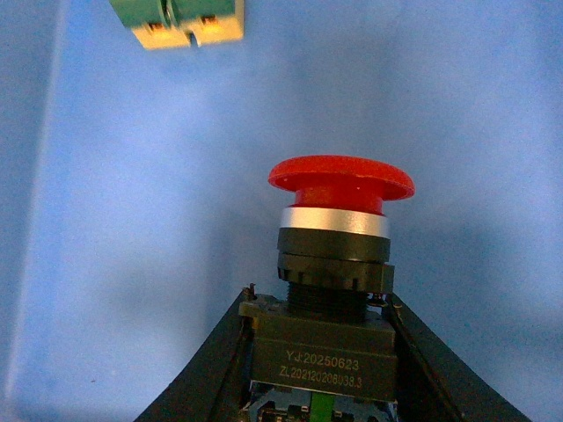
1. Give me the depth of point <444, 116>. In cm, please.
Around 13.0 centimeters.
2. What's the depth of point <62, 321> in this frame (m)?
Somewhere near 0.131 meters.
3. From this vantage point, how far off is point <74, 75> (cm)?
Approximately 14.9 centimeters.
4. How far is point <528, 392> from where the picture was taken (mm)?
The camera is 111 millimeters from point <528, 392>.
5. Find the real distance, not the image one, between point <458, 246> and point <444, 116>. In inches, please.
Close to 1.9 inches.
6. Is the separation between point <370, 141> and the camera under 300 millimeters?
yes
